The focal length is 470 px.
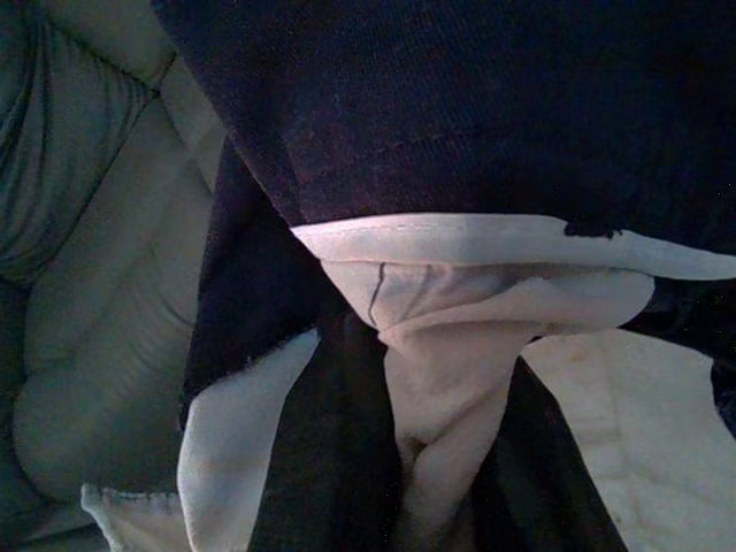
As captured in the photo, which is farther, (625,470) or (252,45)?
(625,470)

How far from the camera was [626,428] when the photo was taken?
65.5 centimetres

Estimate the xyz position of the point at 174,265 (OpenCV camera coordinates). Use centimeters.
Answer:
(-26.0, -1.2, 62.1)

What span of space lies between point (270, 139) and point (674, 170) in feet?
0.181

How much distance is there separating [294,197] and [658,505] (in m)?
0.752

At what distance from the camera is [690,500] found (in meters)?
0.599

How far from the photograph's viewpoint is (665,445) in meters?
0.626

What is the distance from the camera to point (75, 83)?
0.839 metres

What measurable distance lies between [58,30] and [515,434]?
1.068m

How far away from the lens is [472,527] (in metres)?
0.059

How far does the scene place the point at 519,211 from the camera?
56 mm

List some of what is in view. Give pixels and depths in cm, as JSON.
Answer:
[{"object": "navy hem", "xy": [482, 128], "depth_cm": 5.3}]

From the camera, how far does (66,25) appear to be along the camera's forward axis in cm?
83.1

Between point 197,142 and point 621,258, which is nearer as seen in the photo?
point 621,258

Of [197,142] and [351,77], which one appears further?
[197,142]

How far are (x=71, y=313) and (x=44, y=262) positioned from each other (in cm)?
19.8

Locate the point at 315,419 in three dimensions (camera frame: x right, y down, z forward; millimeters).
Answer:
(-7, 19, 61)

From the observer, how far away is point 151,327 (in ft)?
2.083
